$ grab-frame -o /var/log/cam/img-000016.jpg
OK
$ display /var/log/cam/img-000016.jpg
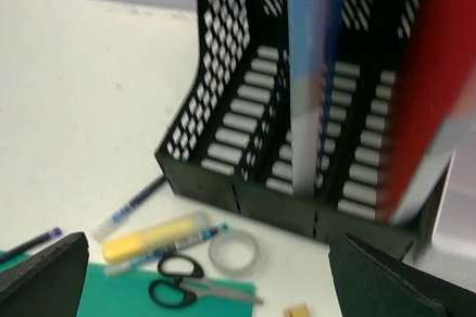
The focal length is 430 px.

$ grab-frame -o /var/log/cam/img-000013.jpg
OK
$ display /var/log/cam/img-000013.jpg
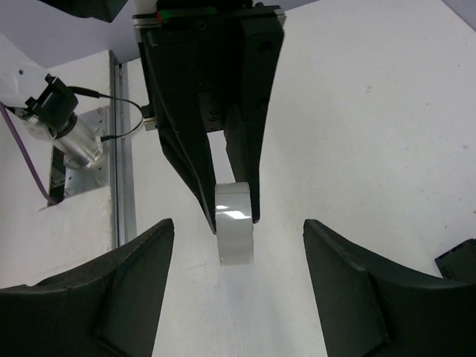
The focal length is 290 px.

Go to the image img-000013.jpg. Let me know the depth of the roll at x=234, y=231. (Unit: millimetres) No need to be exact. Roughly 155 millimeters
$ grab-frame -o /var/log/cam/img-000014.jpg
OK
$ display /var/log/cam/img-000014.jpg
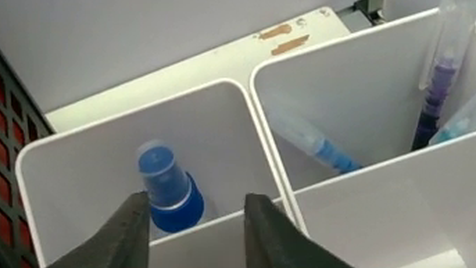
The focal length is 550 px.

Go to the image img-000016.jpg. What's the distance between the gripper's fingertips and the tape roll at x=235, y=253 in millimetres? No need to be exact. Roughly 303 millimeters
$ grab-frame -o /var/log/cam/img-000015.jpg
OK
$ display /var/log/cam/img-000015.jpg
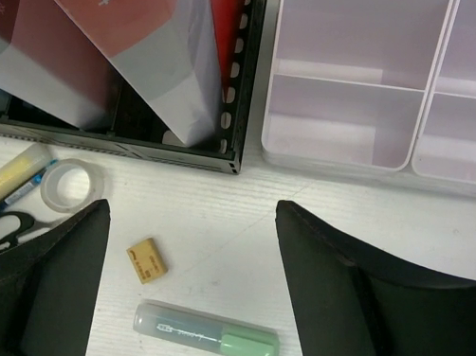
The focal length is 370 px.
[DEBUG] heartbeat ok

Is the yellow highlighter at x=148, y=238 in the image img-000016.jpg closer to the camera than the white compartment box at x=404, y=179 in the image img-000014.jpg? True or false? False
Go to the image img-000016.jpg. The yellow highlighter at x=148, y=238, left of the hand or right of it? Left
